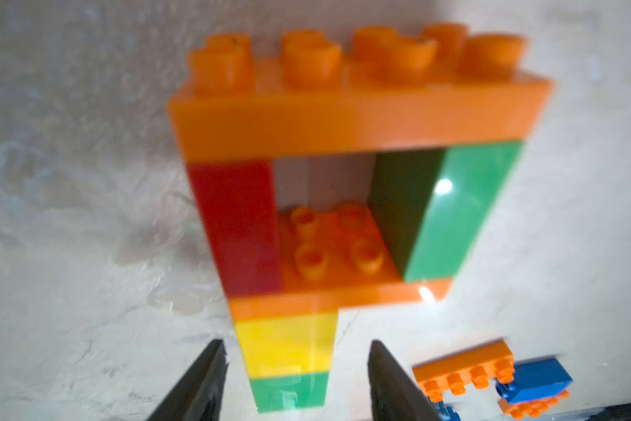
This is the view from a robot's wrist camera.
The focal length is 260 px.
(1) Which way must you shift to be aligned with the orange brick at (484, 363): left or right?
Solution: Right
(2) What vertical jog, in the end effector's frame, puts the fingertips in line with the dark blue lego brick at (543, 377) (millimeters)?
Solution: Down: 109 mm
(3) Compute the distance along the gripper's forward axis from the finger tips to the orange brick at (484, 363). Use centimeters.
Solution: ~4.7 cm
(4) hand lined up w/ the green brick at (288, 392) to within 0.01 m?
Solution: No
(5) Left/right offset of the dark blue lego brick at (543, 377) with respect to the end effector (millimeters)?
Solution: Right: 187 mm
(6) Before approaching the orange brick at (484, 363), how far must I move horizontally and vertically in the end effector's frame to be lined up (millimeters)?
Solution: Right: 123 mm, then down: 75 mm
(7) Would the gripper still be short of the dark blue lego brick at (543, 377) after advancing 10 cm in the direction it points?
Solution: No
